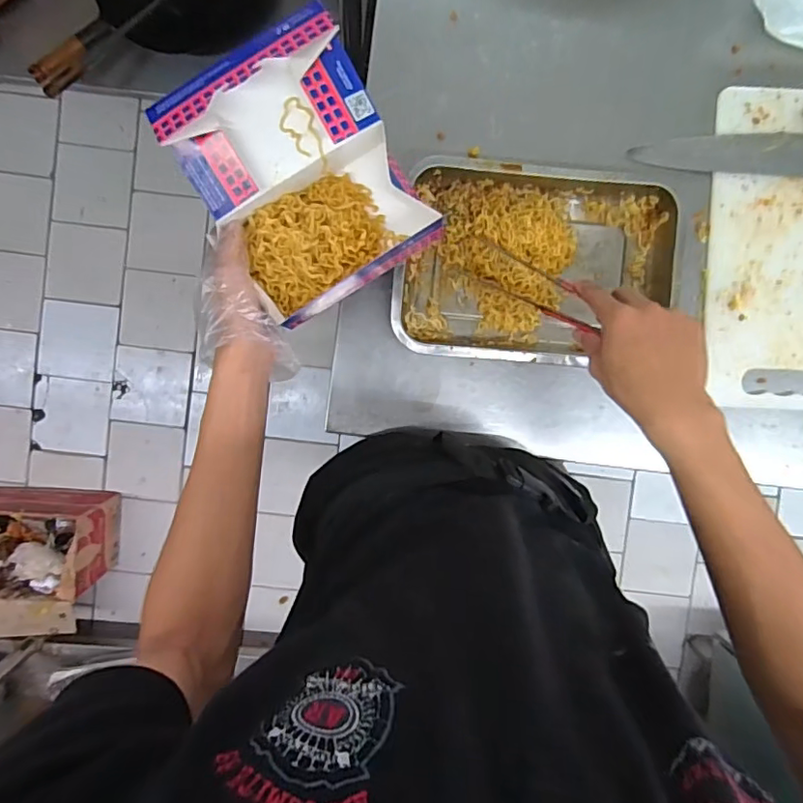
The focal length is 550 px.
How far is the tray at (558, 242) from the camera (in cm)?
62.4
